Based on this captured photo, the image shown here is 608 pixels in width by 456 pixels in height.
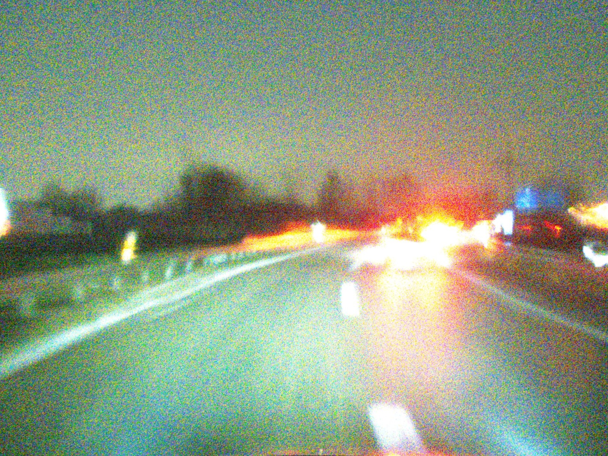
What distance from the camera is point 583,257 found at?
1732 centimetres

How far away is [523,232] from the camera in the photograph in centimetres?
7939

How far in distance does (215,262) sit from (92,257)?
8.99 meters

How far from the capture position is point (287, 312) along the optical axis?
11378 mm

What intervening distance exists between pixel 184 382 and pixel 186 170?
4877cm

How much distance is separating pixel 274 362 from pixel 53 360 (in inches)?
98.8

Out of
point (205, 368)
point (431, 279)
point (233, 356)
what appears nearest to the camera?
point (205, 368)

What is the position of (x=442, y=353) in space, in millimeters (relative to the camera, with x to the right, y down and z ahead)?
(1775, 1533, 7850)

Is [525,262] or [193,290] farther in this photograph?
[525,262]

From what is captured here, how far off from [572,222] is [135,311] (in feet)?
123

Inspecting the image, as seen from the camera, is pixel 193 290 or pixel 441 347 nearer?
pixel 441 347

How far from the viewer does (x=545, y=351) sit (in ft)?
27.1

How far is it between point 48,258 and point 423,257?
59.6 feet

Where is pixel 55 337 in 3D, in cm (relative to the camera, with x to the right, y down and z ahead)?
(-334, 140, 828)

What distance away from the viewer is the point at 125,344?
26.2 feet

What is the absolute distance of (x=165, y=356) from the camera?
7348mm

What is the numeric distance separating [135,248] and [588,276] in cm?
1221

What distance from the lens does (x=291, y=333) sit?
9.08m

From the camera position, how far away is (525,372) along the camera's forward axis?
7017 mm

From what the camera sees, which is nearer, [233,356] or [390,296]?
[233,356]

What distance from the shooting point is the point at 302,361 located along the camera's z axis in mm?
7353

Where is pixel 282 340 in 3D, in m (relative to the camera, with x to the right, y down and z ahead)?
(-0.30, 1.50, 8.58)

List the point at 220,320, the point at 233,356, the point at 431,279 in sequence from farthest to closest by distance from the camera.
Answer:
the point at 431,279
the point at 220,320
the point at 233,356
